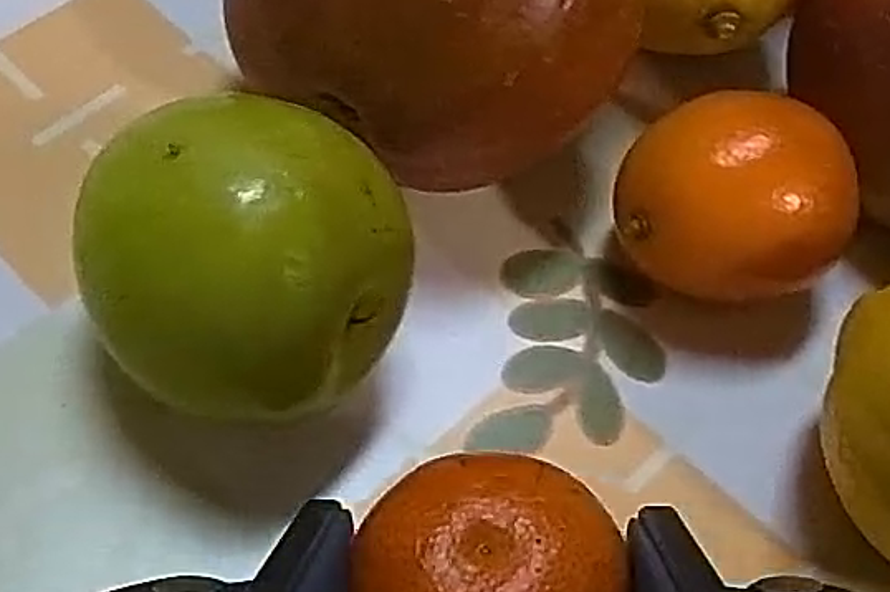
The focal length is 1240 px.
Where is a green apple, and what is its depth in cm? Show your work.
Pixel: (240, 273)
Endpoints: (73, 257), (414, 257)
Size in the image = 414 − 73 = 341 px
Actual size ≈ 4.6 cm
Depth = focal length × actual size / size in the image = 1240 × 4.6 / 341 = 16.7 cm
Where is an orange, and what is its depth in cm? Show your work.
Pixel: (735, 192)
Endpoints: (736, 90), (736, 306)
Size in the image = 306 − 90 = 216 px
Actual size ≈ 3.5 cm
Depth = focal length × actual size / size in the image = 1240 × 3.5 / 216 = 20.1 cm
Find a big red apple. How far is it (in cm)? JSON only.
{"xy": [432, 7], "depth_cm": 17.7}
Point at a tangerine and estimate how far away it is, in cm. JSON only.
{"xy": [492, 591], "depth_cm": 13.7}
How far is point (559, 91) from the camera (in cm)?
18.9
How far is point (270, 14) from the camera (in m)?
0.18
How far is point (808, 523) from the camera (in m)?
0.19
